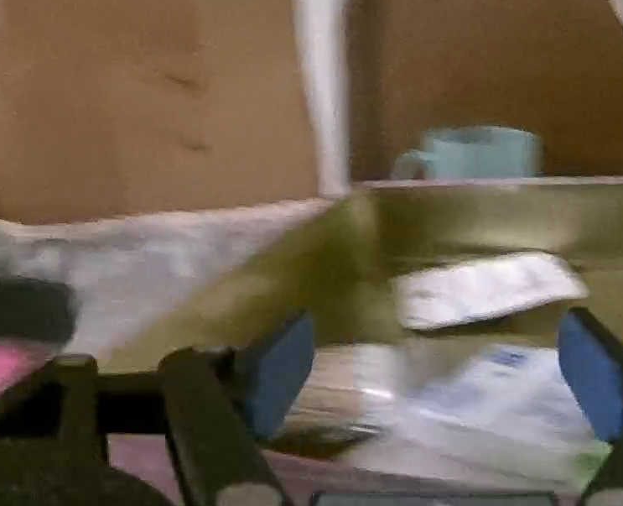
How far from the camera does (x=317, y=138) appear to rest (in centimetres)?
52.1

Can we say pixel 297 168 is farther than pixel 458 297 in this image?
Yes

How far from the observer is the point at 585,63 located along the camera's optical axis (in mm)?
443

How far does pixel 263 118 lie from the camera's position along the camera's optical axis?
52.0 centimetres

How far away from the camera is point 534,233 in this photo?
423mm

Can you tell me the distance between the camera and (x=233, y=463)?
0.225ft

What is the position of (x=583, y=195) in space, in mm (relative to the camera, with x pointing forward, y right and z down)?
(397, 185, -37)

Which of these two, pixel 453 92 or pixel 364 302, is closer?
pixel 364 302

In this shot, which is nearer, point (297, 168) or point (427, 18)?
point (427, 18)

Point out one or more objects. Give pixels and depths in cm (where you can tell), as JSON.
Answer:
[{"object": "brown panel", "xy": [532, 55], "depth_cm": 44.7}, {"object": "light teal mug", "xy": [482, 153], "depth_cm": 44.6}, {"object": "white-and-blue pack", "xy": [490, 399]}]

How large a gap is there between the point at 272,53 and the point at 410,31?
0.385 feet

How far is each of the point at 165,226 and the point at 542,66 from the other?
0.351 m

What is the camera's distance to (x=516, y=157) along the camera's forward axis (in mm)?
439

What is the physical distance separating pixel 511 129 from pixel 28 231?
1.484 ft

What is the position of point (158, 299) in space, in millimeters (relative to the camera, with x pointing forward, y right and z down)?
(450, -114, 36)

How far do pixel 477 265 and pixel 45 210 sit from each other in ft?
1.349

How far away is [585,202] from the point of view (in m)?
0.398

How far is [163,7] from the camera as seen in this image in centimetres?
49.1
